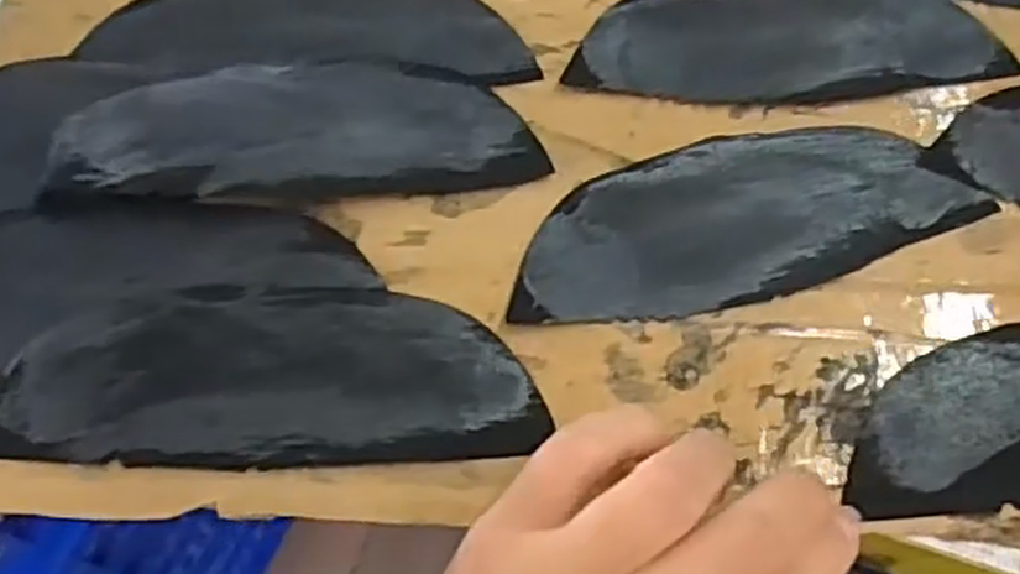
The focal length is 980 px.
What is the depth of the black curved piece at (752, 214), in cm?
28.3
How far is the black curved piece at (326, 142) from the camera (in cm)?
28.3
